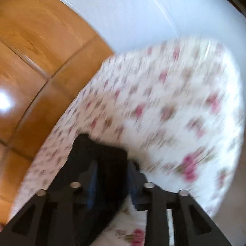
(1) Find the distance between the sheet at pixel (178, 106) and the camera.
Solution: about 16.4 centimetres
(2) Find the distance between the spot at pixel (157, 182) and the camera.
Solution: about 11.8 centimetres
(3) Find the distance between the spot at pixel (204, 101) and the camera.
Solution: about 14.1 centimetres
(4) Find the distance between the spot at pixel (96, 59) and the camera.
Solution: about 56.1 centimetres
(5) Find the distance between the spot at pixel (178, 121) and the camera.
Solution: about 15.0 centimetres
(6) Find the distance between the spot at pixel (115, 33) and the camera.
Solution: about 47.7 centimetres
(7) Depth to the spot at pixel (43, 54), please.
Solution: about 37.3 centimetres
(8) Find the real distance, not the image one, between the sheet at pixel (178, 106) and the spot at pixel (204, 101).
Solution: about 4.5 centimetres
